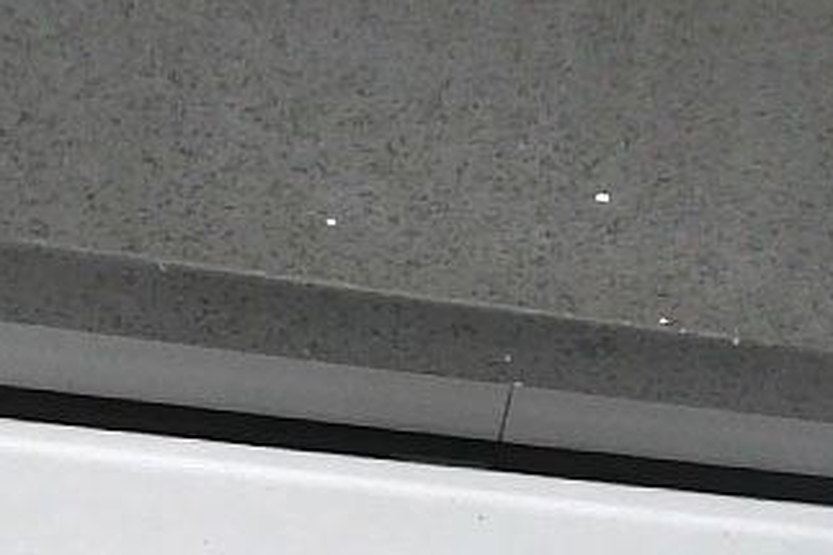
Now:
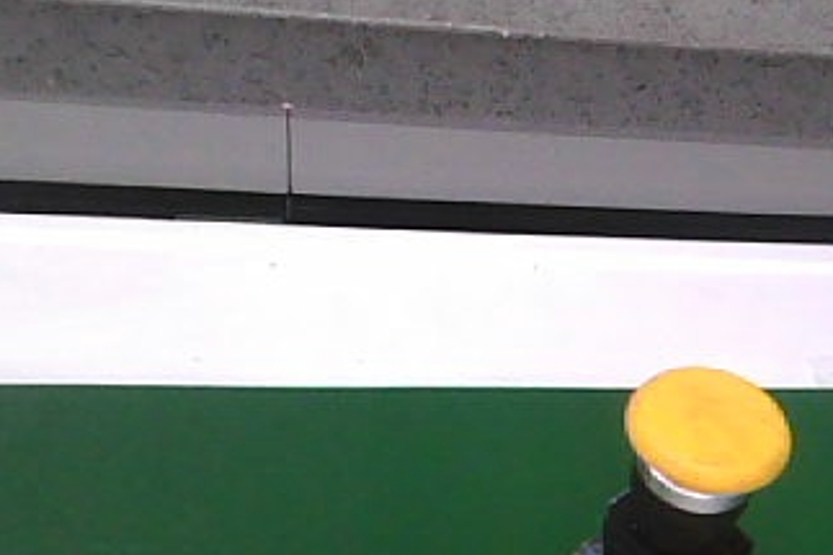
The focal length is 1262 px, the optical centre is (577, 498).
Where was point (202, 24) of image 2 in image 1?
[454, 316]
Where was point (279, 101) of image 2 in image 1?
[512, 381]
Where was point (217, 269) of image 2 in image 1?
[430, 520]
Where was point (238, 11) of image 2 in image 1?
[490, 308]
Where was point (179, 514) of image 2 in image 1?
out of view
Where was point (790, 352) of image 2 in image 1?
out of view
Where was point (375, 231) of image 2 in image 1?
[576, 483]
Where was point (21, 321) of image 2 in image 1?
out of view
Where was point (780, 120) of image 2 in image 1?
out of view
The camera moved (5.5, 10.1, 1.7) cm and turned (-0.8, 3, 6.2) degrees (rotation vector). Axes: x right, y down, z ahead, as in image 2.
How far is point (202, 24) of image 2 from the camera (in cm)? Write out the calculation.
Match in image 1: (454, 316)
Lens distortion: small
With the camera's turn undone = (454, 316) rotated by (0.8, -3, -6.2) degrees = (367, 315)
Disparity in y = 315 − 24 = 291 px
Pixels from centre = 315 − 498 = -183 px
Depth = (focal length × move down − pixels from centre × move ahead) ÷ disparity = (1262 × 10.1 − (-183) × 1.7) ÷ 291 = (12746.2 − (-311.1)) ÷ 291 = 13057.3 ÷ 291 = 44.9 cm
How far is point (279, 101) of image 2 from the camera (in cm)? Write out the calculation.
Match in image 1: (512, 381)
Lens distortion: small
With the camera's turn undone = (512, 381) rotated by (0.8, -3, -6.2) degrees = (432, 374)
Disparity in y = 374 − 101 = 273 px
Pixels from centre = 374 − 498 = -124 px
Depth = (focal length × move down − pixels from centre × move ahead) ÷ disparity = (1262 × 10.1 − (-124) × 1.7) ÷ 273 = (12746.2 − (-210.8)) ÷ 273 = 12957 ÷ 273 = 47.5 cm
